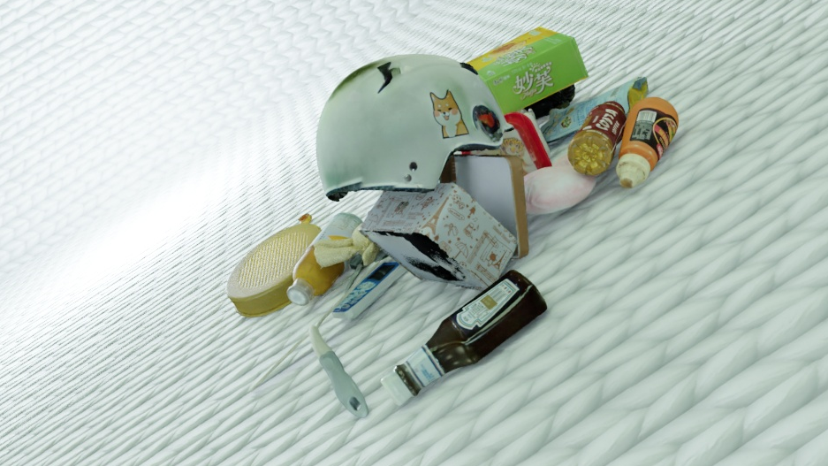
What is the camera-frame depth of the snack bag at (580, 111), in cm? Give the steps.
Edge pixels: (541, 132), (647, 86)
Real size across the view ≈ 18.0 cm
Size in the image = √((647 - 541)² + (132 - 86)²) = 116 px
Focal length ≈ 810 px
Depth = focal length · real size / size in the image = 810 · 18.0 / 116 = 125.7 cm
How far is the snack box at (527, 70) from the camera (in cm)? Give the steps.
Edge pixels: (488, 87), (576, 43)
Real size across the view ≈ 16.0 cm
Size in the image = √((576 - 488)² + (87 - 43)²) = 98 px
Depth = focal length · real size / size in the image = 810 · 16.0 / 98 = 132.2 cm
